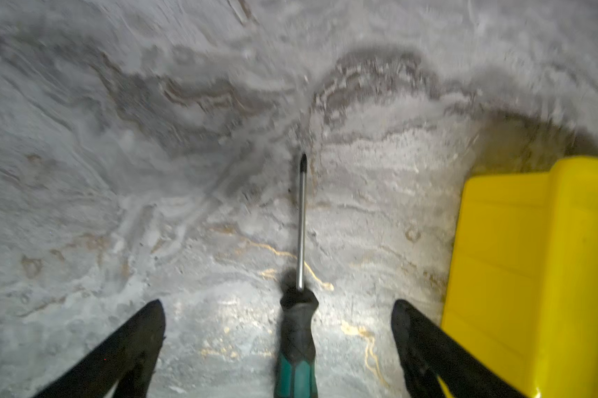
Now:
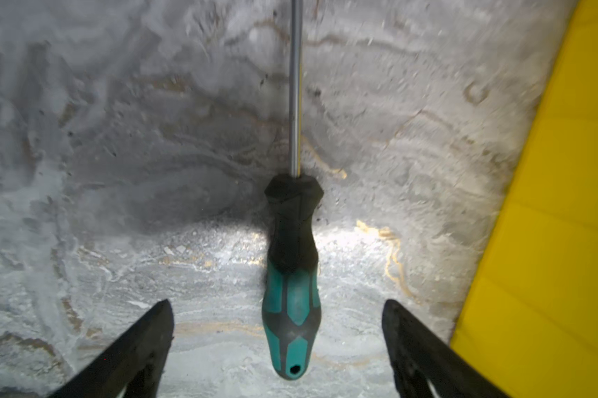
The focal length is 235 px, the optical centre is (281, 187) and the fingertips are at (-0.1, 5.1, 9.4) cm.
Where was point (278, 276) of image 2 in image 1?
[288, 366]
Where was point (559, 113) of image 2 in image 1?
[467, 253]
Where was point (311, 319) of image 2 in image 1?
out of view
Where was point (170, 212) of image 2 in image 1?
[212, 313]
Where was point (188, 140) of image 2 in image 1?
[230, 263]
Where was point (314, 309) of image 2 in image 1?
[313, 394]
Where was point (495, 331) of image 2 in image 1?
out of view
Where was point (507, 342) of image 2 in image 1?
out of view
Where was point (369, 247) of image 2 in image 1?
[352, 342]
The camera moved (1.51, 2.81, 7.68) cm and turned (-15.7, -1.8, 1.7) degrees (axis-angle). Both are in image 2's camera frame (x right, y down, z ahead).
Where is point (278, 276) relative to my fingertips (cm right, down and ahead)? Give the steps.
In image 1: (288, 366)
Lens distortion: small
Without the rotation = (288, 366) rotated by (15.7, 1.8, -1.7) degrees = (298, 280)
Disparity in x = 298 − 278 = 20 px
Pixels from centre = 298 − 281 = 17 px
Depth = (focal length × move right − pixels from centre × move ahead) / disparity = (235 × 1.51 − 17 × 7.68) / 20 = (354.85 − 130.56) / 20 = 224.29 / 20 = 11.2 cm
Right of the camera ≈ -0.1 cm
Down from the camera ≈ 4.0 cm
Offset = (right, down, depth) − fingertips = (-0.1, 4.0, 11.2) − (-0.1, 5.1, 9.4) = (0.0, -1.1, 1.8) cm
Is that point where the fingertips would close? no
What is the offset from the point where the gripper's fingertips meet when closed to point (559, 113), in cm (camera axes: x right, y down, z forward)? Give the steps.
In image 1: (467, 253)
Lens distortion: small
Without the rotation = (467, 253) rotated by (15.7, 1.8, -1.7) degrees = (473, 182)
Disparity in x = 473 − 559 = -86 px
Pixels from centre = 473 − 281 = 192 px
Depth = (focal length × move right − pixels from centre × move ahead) / disparity = (235 × 1.51 − 192 × 7.68) / (-86) = (354.85 − 1474.56) / (-86) = -1119.71 / (-86) = 13.0 cm
Right of the camera ≈ 15.5 cm
Down from the camera ≈ -3.8 cm
Offset = (right, down, depth) − fingertips = (15.5, -3.8, 13.0) − (-0.1, 5.1, 9.4) = (15.6, -8.9, 3.6) cm
Is that point where the fingertips would close? no
